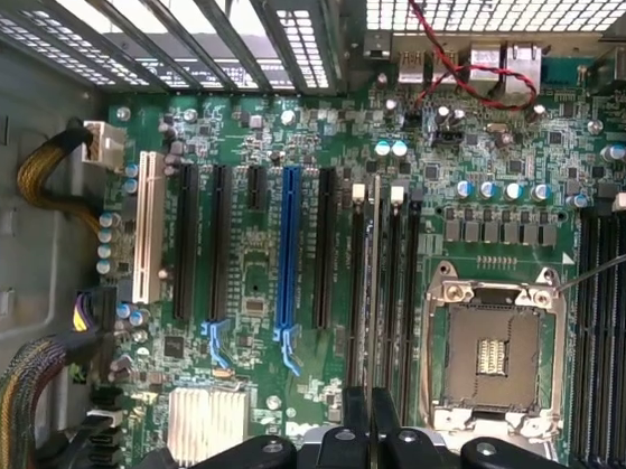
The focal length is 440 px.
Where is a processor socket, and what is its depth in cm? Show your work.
Position in the image: (492, 353)
Edges: (489, 425), (497, 280)
Span in pixels = √((497 − 489)² + (425 − 280)²) = 145 px
Actual span ≈ 8.0 cm
Distance = focal length × actual span ÷ span in pixels = 440 × 8.0 ÷ 145 = 24.3 cm
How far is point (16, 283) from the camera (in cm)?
21.3
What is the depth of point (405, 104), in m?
0.251
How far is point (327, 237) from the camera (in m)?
0.248
